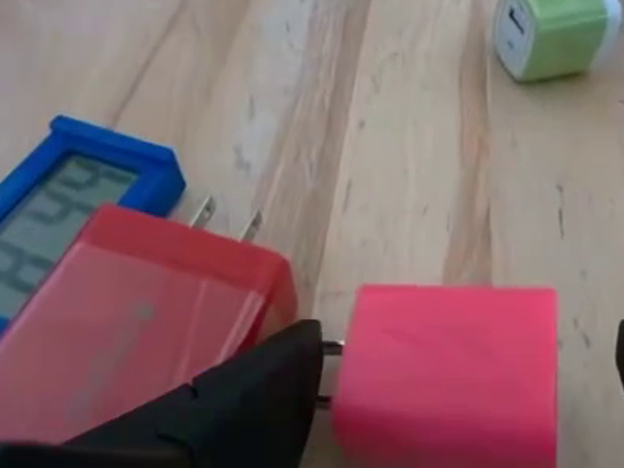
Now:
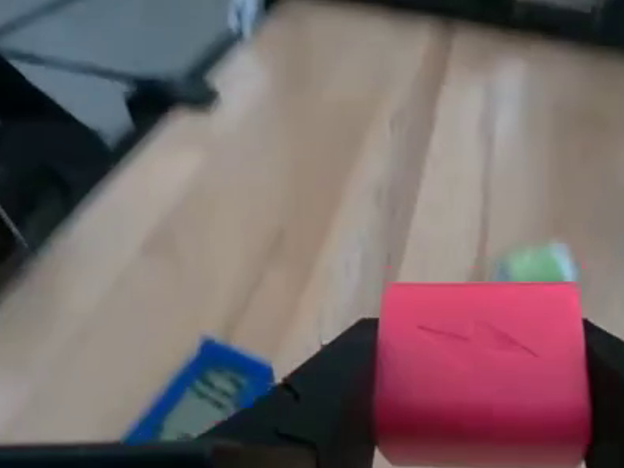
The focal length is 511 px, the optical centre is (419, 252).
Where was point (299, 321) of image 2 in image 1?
[218, 101]
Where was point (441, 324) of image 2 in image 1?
moved
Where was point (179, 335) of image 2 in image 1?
[29, 129]
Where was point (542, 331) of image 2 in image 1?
moved
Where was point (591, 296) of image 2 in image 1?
out of view
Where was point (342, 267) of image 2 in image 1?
[278, 34]
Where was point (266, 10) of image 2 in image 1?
out of view
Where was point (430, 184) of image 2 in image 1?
out of view
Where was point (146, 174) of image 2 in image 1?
out of view
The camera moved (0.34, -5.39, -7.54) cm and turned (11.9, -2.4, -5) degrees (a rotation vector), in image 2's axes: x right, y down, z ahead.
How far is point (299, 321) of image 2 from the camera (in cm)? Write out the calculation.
In image 1: (218, 101)
Lens distortion: small
Without the rotation = (218, 101) rotated by (-11.9, 2.4, 5) degrees = (259, 198)
Parallax in y = 198 - 321 = -123 px
Pixels from centre = 198 - 252 = -54 px
Depth = (focal length · move down - pixels from centre · move ahead) / parallax = (511 · (-5.39) - (-54) · (-7.54)) / (-123) = (-2754.29 - 407.16) / (-123) = -3161.45 / (-123) = 25.7 cm
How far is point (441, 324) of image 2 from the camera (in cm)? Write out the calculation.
In image 1: it moved, so can't triangulate
Depth by eye ≈ 9.5 cm
